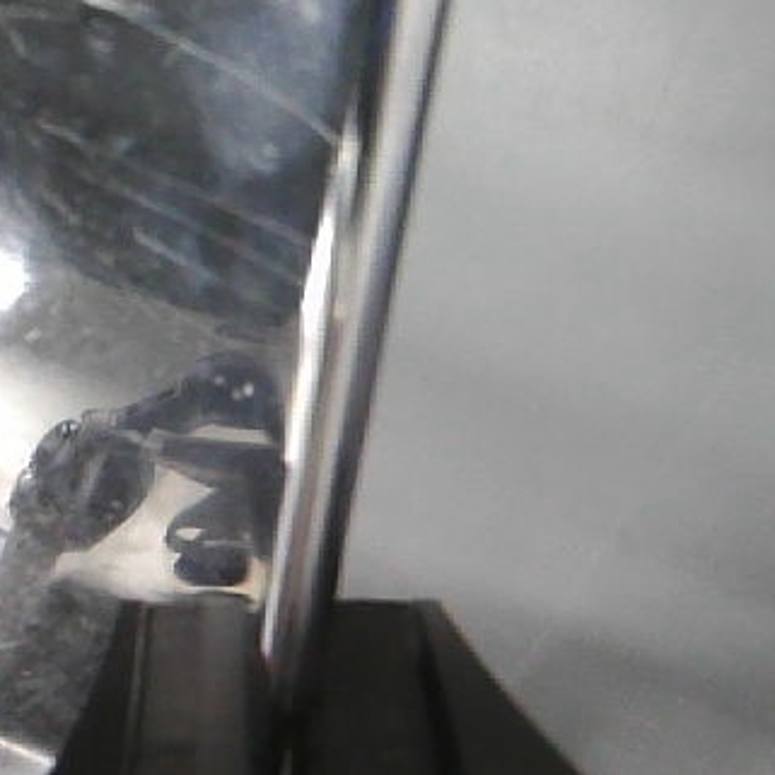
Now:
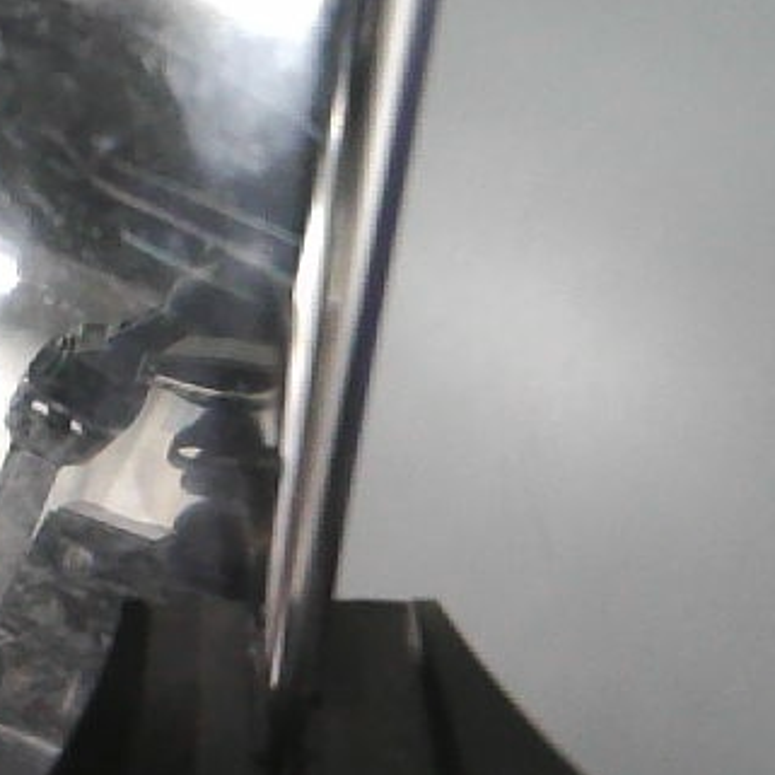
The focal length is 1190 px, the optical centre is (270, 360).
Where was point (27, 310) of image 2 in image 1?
[36, 317]
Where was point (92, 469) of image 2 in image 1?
moved
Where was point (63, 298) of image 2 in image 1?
[74, 301]
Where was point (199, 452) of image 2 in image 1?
moved
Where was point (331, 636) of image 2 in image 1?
on the gripper
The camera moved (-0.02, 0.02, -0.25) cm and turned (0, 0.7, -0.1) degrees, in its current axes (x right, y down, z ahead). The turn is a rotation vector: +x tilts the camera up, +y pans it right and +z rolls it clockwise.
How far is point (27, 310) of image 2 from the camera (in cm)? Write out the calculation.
Match in image 1: (36, 317)
Lens distortion: small
Without the rotation = (36, 317) rotated by (0, -0.7, 0.1) degrees = (21, 316)
Shift in x = 21 - 27 = -6 px, too small to triangulate
Depth by eye ≈ 22.9 cm
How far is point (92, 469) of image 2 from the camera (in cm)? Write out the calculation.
Match in image 1: it moved, so can't triangulate
Depth by eye ≈ 23.0 cm
